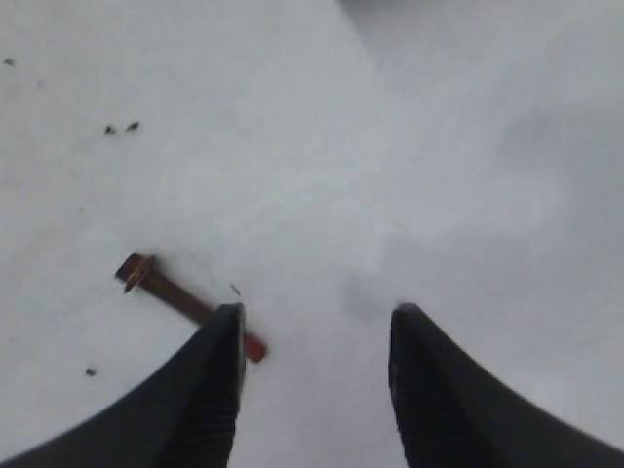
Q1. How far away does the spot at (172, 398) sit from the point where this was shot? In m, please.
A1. The camera is 0.075 m from the spot at (172, 398).

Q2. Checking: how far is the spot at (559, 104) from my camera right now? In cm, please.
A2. Depth: 21.1 cm.

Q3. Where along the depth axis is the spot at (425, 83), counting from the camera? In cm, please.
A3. Looks like 20.9 cm.

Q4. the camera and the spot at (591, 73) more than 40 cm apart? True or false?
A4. false

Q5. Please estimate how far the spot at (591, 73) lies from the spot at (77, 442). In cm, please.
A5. 23.0 cm

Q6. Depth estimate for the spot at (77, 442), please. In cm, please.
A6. Around 6.2 cm.

